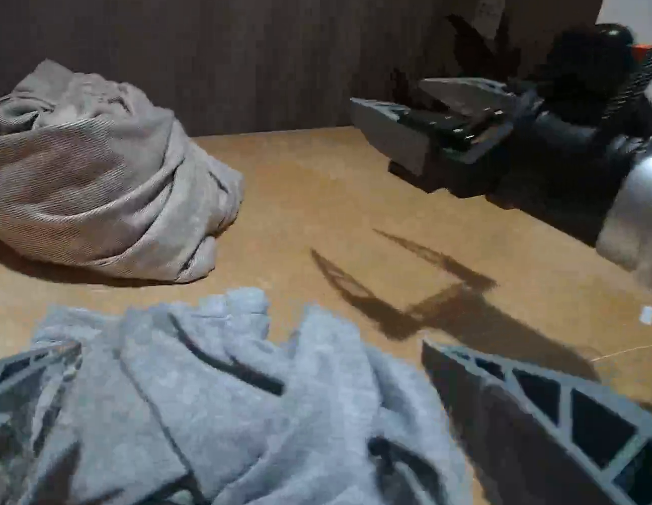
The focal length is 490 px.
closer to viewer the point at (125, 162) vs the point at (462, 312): The point at (125, 162)
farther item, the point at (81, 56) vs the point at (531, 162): The point at (81, 56)
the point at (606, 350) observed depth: 383 millimetres
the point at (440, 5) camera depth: 1710 millimetres
